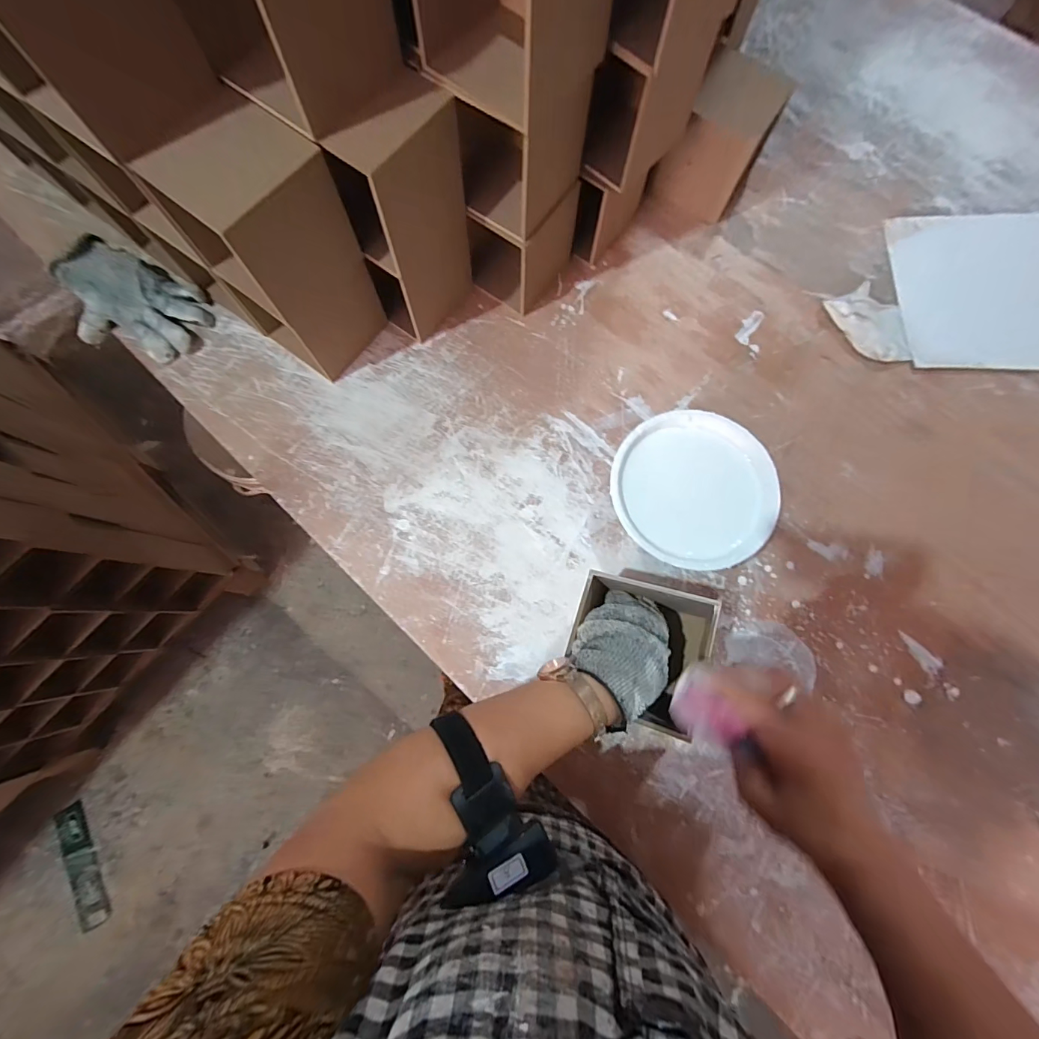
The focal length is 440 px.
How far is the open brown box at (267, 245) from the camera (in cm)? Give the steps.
Opposite edges: (193, 127), (364, 348)
Actual size ≈ 28.8 cm
Size in pixels = √((364 − 193)² + (348 − 127)²) = 279 px
Depth = focal length × actual size ÷ size in pixels = 440 × 28.8 ÷ 279 = 45.4 cm
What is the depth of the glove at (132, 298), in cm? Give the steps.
Opposite edges: (48, 266), (195, 342)
Actual size ≈ 20.4 cm
Size in pixels = √((195 − 48)² + (342 − 266)²) = 165 px
Depth = focal length × actual size ÷ size in pixels = 440 × 20.4 ÷ 165 = 54.4 cm
